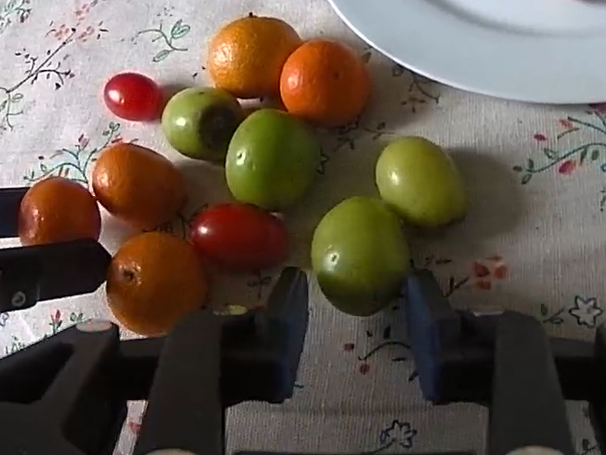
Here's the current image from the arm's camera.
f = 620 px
Prompt: Sanity check: how long is the red cherry tomato at pixel [237, 237] really? (in inches) Leave out the unit.
Response: 1.3

Prompt: Measured side to side, is the green fruit at pixel [358, 248] larger than 0.43 in? Return a boolean.
Response: True

Prompt: What's the minimum gripper opening that fits around the red cherry tomato at pixel [237, 237]? (in inches) Leave out the unit.
Response: 0.8

Prompt: Please give distance of the green fruit at pixel [358, 248] from the red cherry tomato at pixel [237, 237]. (in inches) Leave out the unit.
Response: 2.3

